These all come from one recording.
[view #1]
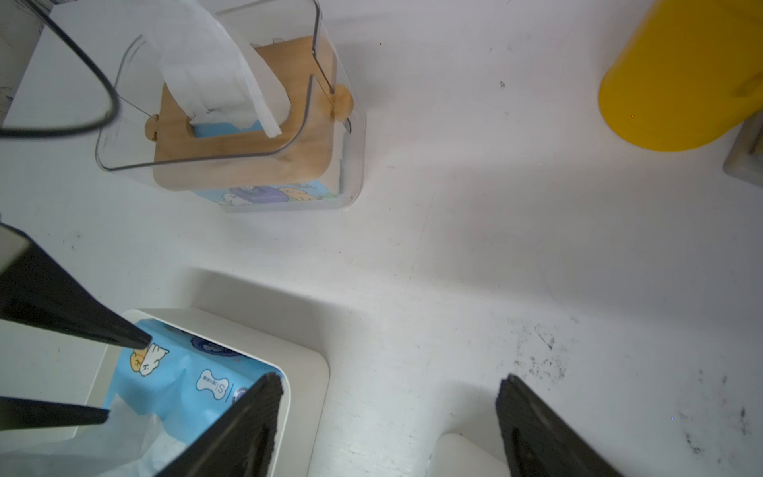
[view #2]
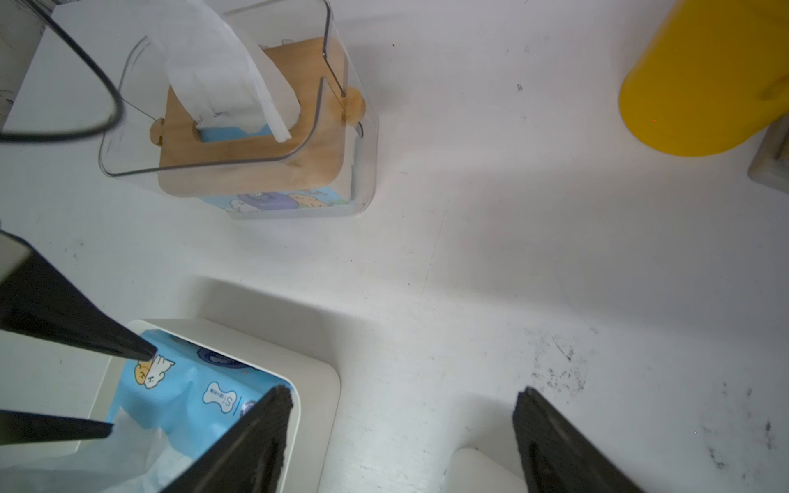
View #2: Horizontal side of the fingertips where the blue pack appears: left
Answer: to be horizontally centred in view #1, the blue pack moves right.
